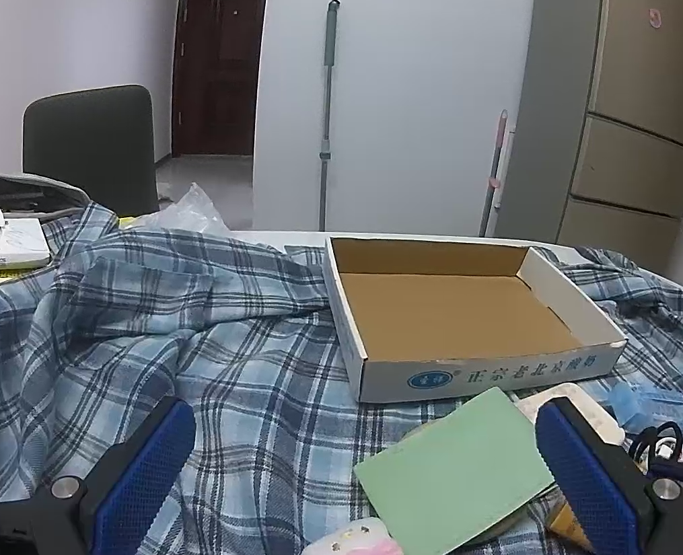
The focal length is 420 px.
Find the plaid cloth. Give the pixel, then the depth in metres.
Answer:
(96, 364), 0.248 metres

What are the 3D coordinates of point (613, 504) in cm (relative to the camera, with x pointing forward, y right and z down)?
(6.0, 5.3, 4.5)

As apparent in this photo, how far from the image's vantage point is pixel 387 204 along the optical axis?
4.987 feet

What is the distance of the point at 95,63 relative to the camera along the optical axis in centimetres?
205.1

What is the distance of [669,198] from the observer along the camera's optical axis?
1.027 metres

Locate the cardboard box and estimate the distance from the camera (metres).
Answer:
(608, 344), 0.287 metres

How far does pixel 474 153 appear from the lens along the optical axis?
1440 mm

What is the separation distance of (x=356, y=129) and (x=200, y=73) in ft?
9.609

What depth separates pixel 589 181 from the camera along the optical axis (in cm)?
100.9

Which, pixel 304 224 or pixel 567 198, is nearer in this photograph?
pixel 567 198

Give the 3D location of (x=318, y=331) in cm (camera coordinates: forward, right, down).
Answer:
(34.7, -1.9, 4.6)

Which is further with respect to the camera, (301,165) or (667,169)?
(301,165)

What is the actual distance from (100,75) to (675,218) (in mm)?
3151

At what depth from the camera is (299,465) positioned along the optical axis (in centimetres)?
22.2

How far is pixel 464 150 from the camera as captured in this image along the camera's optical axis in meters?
1.436

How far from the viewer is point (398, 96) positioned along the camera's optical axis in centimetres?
133.7

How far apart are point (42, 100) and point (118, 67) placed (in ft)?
7.111

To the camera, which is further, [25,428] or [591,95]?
[591,95]

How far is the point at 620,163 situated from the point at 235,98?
11.522ft
